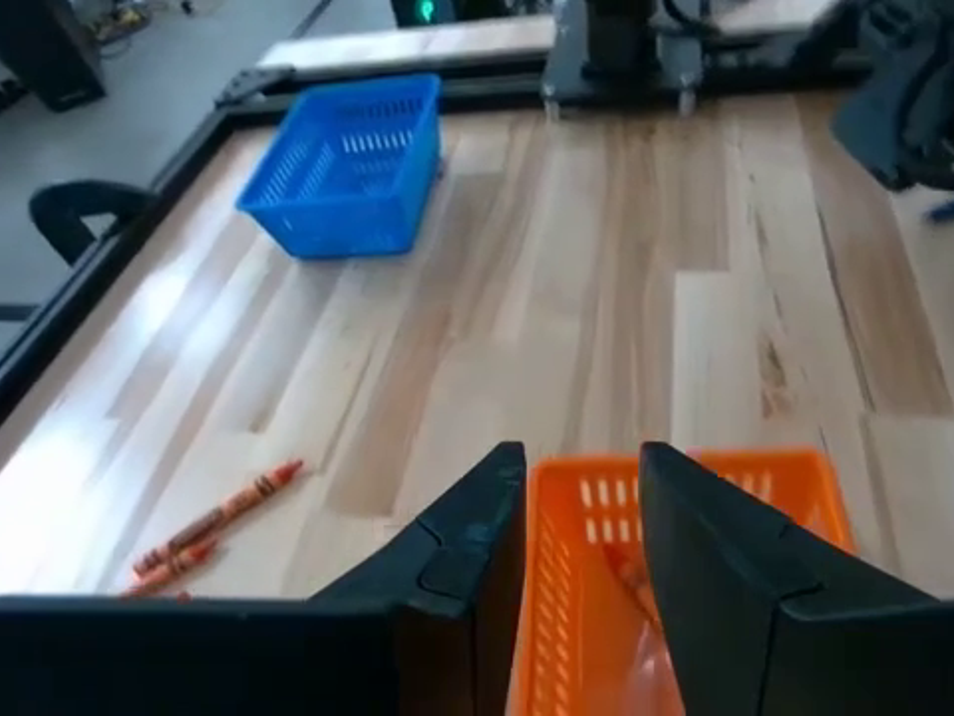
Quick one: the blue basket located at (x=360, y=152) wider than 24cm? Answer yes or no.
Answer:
No
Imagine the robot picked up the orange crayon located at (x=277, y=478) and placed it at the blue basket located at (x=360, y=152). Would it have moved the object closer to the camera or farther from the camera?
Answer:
Farther
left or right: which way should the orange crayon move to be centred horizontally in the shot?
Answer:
Right
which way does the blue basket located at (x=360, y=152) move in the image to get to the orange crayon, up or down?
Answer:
Down
